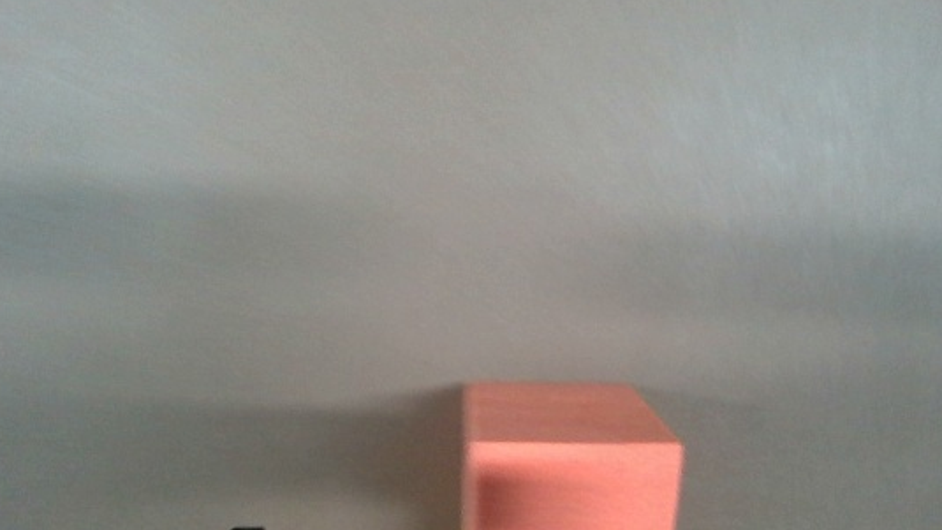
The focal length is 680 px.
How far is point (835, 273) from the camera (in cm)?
24.7
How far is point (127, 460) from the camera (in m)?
0.241
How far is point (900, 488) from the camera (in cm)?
26.7
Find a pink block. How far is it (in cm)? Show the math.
Pixel: (571, 463)
Edge pixels: (463, 506), (674, 510)
Size in pixels = sqrt((674 - 463)**2 + (510 - 506)**2) = 211 px
True size ~ 5.9 cm
Depth = focal length * true size / size in pixels = 680 * 5.9 / 211 = 19.0 cm
